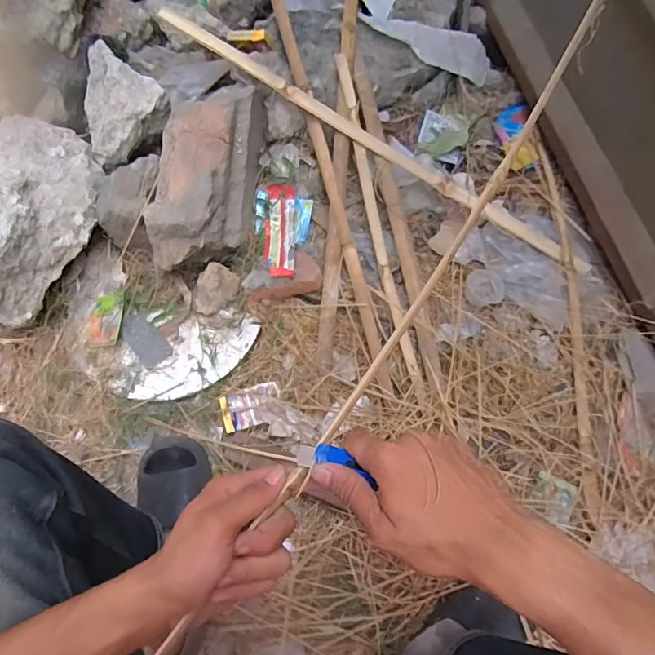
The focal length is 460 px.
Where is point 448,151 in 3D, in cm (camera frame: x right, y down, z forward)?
(23.3, -34.1, 96.9)

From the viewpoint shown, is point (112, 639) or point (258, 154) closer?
point (112, 639)

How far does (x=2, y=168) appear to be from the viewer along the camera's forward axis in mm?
757

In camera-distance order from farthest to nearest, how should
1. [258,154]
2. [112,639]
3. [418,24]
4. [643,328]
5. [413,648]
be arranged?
[418,24], [258,154], [643,328], [413,648], [112,639]

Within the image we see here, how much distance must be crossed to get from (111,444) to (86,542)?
410mm

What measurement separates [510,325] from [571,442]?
0.710ft

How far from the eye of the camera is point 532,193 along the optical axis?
3.081 feet

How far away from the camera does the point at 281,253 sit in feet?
2.829

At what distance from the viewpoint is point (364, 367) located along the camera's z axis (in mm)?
813

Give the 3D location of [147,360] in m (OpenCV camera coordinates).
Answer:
(-0.336, 0.064, 0.832)

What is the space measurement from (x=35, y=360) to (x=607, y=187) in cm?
107.4

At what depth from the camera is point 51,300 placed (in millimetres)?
812

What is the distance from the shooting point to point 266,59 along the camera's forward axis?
972mm

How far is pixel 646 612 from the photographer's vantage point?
0.245 metres

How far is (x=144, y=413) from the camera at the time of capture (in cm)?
78.8

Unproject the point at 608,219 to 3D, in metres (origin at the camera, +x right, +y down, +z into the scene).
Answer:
(0.486, -0.182, 0.866)

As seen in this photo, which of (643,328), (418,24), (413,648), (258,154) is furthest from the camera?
(418,24)

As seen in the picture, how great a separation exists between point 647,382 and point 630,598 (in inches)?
25.69

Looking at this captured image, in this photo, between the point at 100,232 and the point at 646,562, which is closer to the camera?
the point at 646,562

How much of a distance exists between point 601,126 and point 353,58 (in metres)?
0.467

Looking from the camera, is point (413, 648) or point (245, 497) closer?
point (245, 497)

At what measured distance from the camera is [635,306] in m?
0.807

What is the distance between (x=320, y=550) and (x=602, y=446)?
0.480 metres
